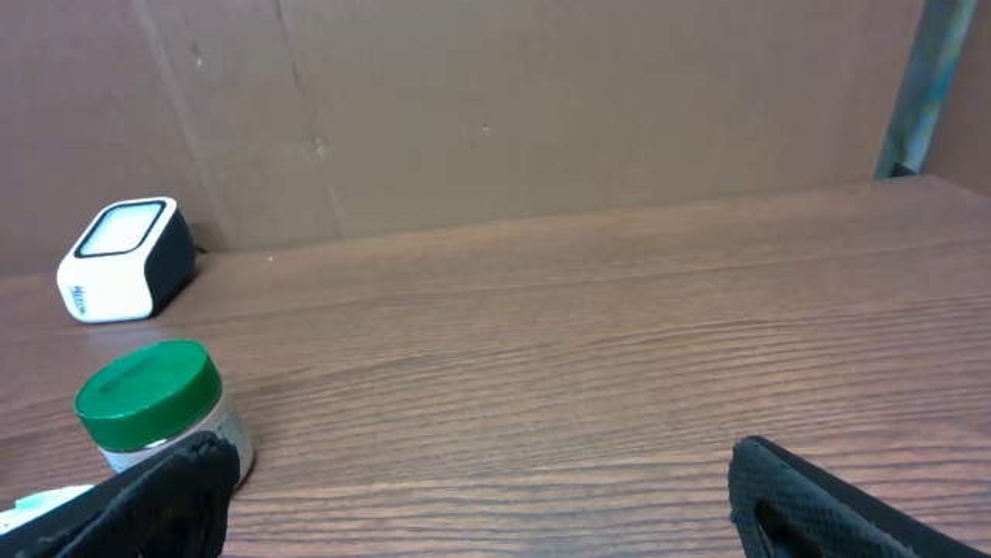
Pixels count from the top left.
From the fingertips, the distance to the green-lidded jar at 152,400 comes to 24.1 cm.
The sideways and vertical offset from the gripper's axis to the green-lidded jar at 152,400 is 17.6 cm left and 9.4 cm down.
